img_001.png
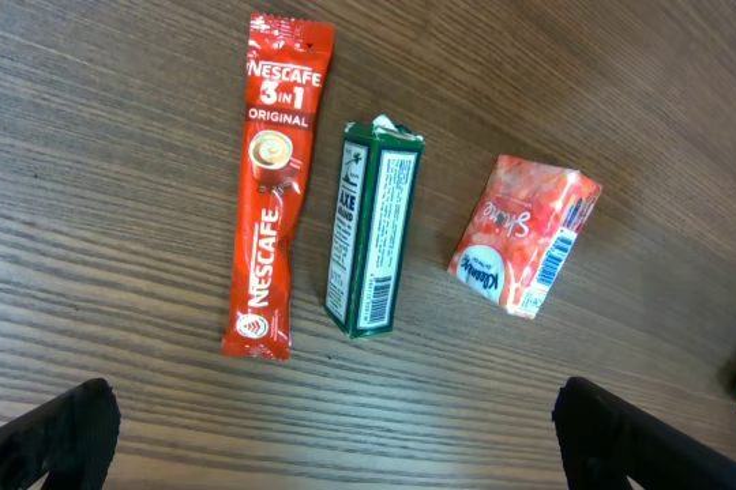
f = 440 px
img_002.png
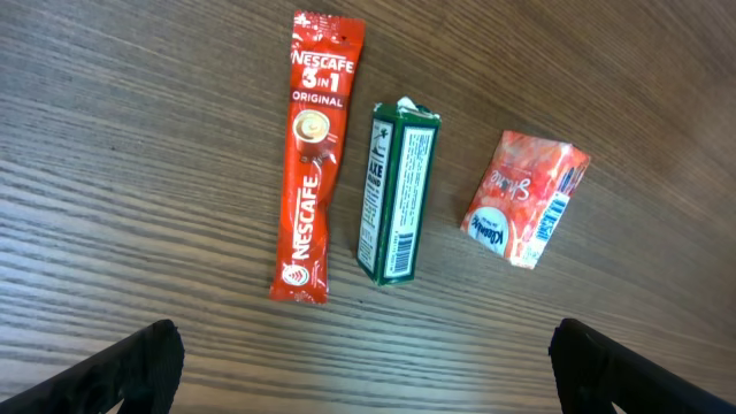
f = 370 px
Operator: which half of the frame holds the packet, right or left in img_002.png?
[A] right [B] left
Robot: [A] right
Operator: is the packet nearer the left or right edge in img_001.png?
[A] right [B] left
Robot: [A] right
